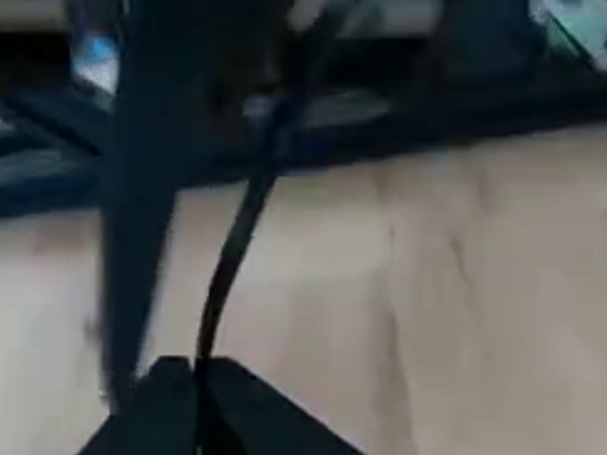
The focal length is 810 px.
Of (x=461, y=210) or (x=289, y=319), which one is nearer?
(x=289, y=319)

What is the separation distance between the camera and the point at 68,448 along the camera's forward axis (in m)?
0.21

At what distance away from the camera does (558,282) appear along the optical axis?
25.0cm

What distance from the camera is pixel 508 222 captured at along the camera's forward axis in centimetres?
28.2

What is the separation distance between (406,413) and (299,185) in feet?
0.44

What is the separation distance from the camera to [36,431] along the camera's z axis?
22.3cm

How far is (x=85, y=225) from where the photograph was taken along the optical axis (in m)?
0.33

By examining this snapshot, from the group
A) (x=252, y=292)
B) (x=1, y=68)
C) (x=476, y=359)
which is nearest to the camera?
(x=1, y=68)

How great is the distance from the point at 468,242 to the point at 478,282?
2.2cm

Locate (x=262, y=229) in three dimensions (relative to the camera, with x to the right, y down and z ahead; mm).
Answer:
(-16, 1, 304)

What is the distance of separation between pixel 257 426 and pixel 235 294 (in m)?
0.19

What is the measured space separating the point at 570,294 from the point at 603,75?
108 millimetres

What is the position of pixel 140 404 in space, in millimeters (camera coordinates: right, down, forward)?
(-18, 19, 85)

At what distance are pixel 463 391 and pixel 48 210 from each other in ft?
0.67

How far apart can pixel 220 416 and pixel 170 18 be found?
0.08 m

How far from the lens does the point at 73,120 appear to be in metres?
0.32

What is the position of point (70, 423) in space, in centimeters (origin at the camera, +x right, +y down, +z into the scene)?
(-6.7, 5.7, 22.5)

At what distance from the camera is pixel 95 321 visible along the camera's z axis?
0.27 metres

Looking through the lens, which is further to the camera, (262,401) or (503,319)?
(503,319)

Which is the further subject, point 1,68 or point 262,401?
point 1,68

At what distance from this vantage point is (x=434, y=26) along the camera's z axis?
0.18 metres

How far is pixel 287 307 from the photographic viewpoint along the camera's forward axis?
0.853 ft

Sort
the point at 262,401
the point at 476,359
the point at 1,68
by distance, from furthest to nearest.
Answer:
the point at 476,359, the point at 1,68, the point at 262,401
